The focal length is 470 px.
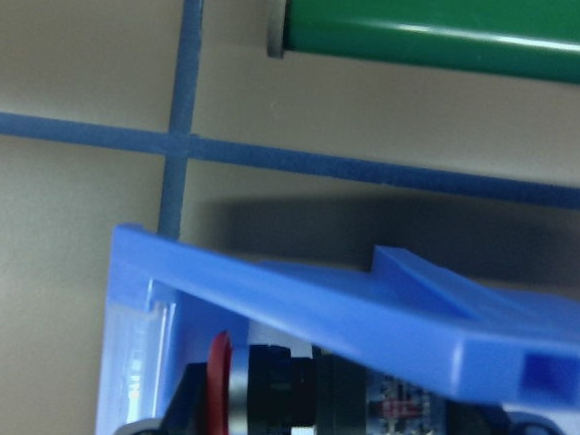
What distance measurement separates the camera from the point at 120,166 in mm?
212

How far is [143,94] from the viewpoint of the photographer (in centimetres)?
21.0

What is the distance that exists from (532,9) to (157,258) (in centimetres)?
13.4

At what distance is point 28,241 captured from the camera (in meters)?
0.214

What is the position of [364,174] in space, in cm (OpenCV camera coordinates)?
(3.4, -1.9, 21.2)

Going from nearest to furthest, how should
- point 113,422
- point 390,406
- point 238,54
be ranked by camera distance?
point 390,406 < point 113,422 < point 238,54

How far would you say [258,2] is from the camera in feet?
0.682

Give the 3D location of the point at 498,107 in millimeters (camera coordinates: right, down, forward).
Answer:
(94, -50, 210)

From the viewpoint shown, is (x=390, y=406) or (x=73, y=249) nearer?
(x=390, y=406)

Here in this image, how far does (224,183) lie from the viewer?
213 millimetres

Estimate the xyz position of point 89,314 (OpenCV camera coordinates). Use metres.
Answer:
(-0.093, 0.045, 0.216)

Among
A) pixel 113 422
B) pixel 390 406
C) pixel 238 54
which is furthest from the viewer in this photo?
pixel 238 54

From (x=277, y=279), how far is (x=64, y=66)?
16.5 cm

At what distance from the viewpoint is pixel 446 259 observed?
0.214m

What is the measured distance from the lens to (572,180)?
0.695 ft

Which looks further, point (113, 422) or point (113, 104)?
point (113, 104)

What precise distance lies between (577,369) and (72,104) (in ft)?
0.696

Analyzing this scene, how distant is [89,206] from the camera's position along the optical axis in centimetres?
21.3

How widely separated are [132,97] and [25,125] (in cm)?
5.1

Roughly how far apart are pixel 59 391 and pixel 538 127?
252 mm

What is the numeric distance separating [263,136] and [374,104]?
52 mm

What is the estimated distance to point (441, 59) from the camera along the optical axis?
148 mm

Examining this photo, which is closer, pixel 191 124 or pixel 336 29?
pixel 336 29
